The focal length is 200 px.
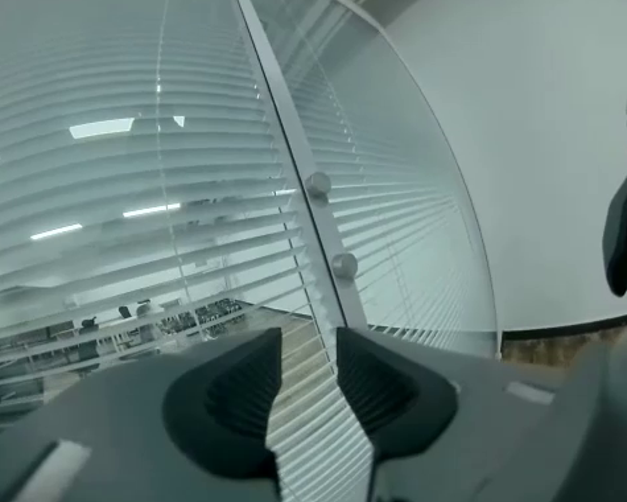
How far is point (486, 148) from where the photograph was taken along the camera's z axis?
0.658 metres

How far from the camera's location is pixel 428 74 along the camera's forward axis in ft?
2.352

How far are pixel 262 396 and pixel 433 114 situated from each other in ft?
3.816

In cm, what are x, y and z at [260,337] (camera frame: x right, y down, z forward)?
(-2.4, 4.0, 8.7)

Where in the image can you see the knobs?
(318, 182)

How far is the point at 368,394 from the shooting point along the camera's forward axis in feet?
0.232

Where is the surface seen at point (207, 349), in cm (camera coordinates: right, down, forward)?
(-4.0, 3.8, 6.8)

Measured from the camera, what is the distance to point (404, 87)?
62.7cm

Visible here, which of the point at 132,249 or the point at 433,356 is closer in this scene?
the point at 433,356

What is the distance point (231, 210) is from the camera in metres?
0.164

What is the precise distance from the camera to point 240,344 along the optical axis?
7.7 centimetres

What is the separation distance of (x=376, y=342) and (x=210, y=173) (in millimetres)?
175

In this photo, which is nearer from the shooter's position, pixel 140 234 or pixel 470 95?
pixel 140 234

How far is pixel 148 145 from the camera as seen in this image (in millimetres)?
123

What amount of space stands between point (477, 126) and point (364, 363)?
3.645ft

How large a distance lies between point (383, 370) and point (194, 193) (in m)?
0.172

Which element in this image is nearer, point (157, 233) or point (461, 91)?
point (157, 233)

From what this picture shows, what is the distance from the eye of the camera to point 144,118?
12.1cm
